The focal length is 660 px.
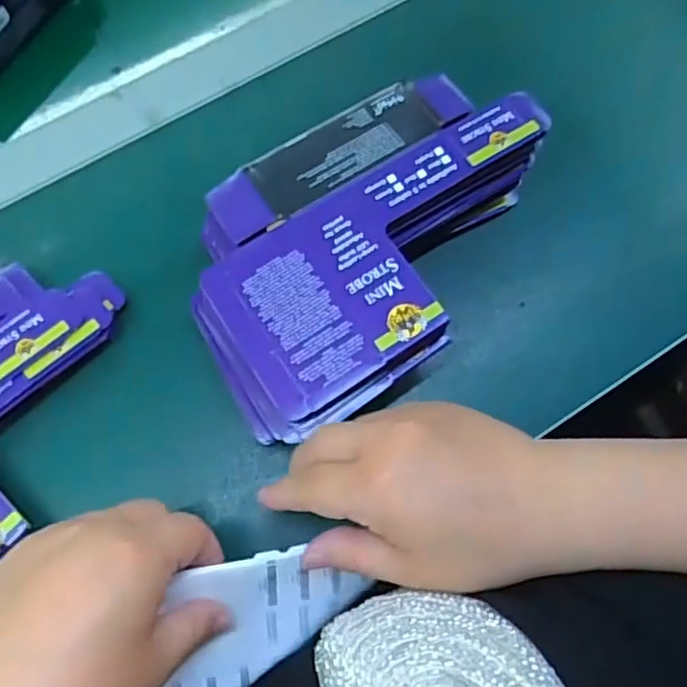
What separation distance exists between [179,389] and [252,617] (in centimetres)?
14.5

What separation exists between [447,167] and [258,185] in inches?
4.09

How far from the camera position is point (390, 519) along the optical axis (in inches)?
10.43

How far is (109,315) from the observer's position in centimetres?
38.1

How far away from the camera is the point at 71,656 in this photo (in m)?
0.23

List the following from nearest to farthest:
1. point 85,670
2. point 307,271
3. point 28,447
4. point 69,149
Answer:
point 85,670
point 307,271
point 28,447
point 69,149

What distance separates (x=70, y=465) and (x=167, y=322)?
99 millimetres

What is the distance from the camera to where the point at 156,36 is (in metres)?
0.49

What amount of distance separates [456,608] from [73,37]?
44.9cm

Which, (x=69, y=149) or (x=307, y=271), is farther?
(x=69, y=149)

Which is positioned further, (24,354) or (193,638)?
(24,354)

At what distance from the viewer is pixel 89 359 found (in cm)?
39.1

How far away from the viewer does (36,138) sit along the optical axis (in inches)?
16.87

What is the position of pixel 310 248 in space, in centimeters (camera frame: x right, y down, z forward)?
(-1.7, -5.0, 34.5)

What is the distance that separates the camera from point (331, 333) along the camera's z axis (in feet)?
1.08

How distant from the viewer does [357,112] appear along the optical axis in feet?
1.23

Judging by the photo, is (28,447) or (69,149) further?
(69,149)

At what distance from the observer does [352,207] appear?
0.35 meters

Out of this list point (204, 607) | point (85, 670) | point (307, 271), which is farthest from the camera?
point (307, 271)

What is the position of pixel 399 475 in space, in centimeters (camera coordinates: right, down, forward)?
(2.3, 5.3, 26.4)

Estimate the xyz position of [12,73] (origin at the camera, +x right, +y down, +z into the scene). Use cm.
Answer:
(-22.9, -18.6, 45.5)

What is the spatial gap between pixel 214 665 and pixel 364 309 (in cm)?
18.5

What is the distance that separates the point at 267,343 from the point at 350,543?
0.11 m
